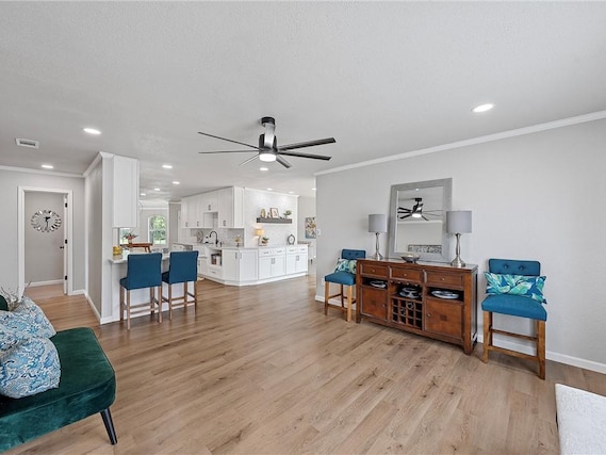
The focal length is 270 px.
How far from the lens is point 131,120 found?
266cm

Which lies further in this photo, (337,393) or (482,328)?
(482,328)

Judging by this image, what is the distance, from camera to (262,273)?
6576 millimetres

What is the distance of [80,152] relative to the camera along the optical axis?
3724mm

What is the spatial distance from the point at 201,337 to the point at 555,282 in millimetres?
3953

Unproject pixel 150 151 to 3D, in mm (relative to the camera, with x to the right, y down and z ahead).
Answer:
(-2176, -1074, 3746)

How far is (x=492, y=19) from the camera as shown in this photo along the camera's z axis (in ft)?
4.82

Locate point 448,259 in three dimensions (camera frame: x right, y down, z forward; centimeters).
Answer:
(186, 41, 356)

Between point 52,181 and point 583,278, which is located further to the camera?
point 52,181

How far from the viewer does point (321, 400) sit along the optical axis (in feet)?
7.08

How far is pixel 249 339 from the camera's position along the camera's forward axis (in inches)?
129

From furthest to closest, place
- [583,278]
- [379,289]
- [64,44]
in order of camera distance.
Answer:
1. [379,289]
2. [583,278]
3. [64,44]

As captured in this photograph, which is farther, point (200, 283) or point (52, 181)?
point (200, 283)

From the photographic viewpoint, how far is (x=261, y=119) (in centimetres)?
263

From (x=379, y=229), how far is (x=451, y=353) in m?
1.69

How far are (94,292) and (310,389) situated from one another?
409cm

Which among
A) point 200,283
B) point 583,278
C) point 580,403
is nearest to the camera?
point 580,403

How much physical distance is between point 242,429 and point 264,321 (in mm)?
2127

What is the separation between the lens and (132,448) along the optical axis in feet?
5.34

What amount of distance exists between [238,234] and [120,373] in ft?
15.9

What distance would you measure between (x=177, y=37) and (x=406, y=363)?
3.27 meters

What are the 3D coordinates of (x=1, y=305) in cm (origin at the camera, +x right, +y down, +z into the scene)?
(-231, 60, 196)

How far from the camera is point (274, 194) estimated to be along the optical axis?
769 centimetres
